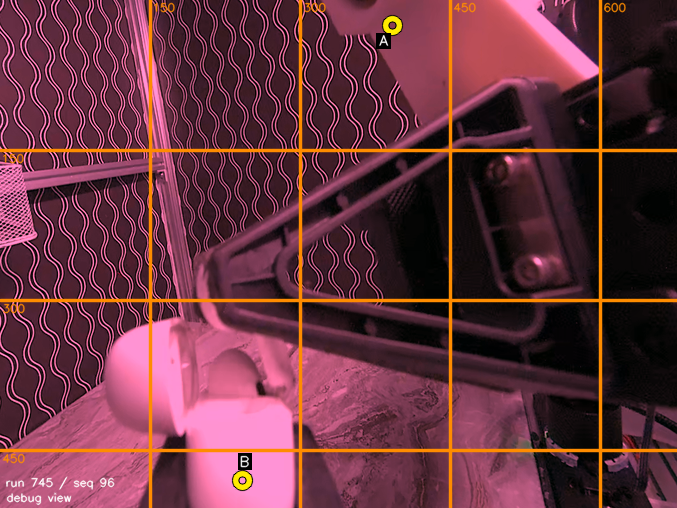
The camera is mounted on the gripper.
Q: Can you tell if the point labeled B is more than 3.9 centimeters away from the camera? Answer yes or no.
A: yes
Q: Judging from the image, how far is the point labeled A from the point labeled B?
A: 12.9 centimeters
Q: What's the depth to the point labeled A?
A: 13.2 centimeters
